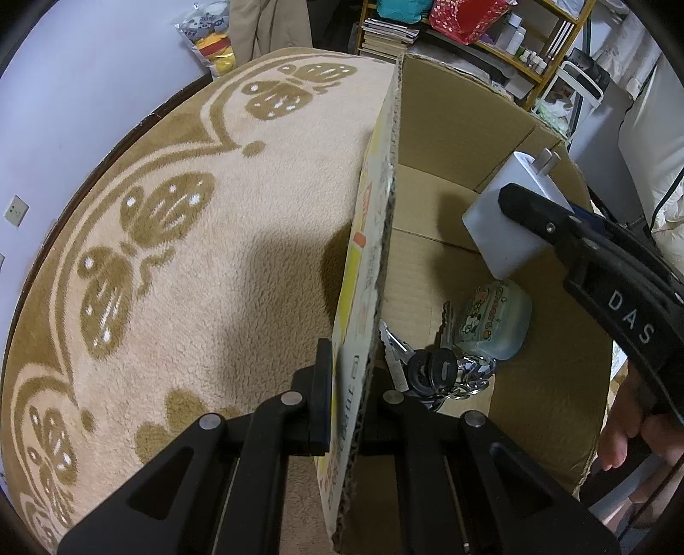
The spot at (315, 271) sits 7.4in from the camera.
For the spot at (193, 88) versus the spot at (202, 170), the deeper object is the spot at (193, 88).
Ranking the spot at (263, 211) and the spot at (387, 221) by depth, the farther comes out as the spot at (263, 211).
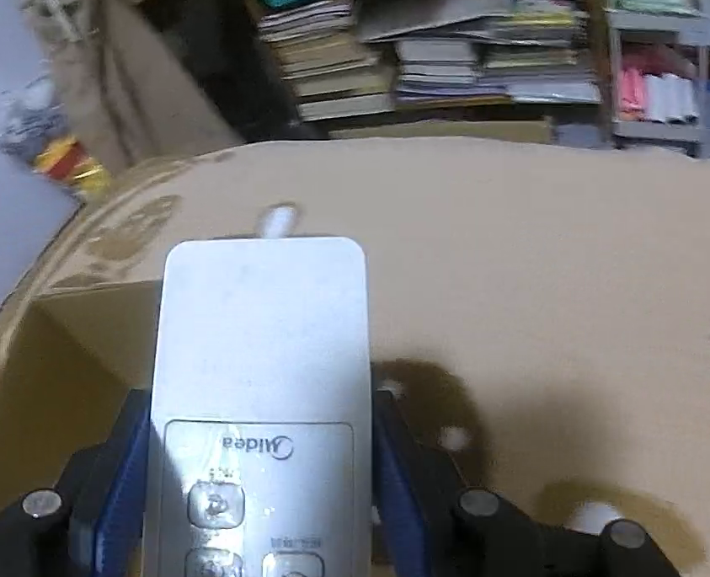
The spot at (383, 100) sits 41.1in from the camera.
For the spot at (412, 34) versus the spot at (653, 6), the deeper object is the spot at (412, 34).
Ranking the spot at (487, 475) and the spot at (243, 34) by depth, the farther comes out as the spot at (243, 34).
